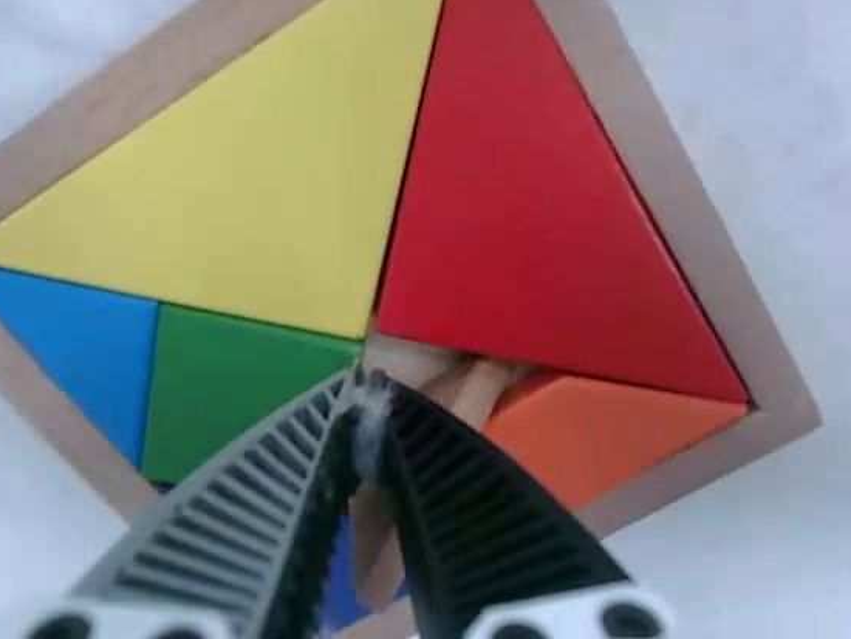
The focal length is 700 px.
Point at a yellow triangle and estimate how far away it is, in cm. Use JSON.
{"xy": [245, 177], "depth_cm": 11.4}
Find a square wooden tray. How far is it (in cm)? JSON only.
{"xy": [610, 61], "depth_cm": 11.1}
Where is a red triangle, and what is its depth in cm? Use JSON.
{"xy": [520, 205], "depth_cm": 11.6}
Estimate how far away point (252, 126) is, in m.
0.112
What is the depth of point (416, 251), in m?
0.118
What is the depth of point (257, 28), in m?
0.109
